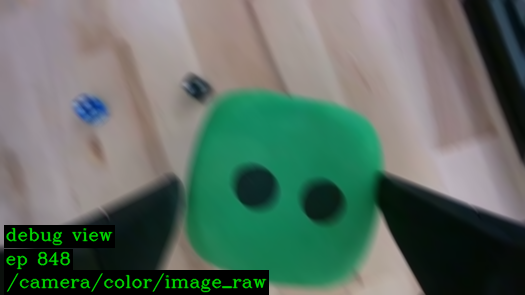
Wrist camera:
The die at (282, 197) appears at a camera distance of 10 cm.
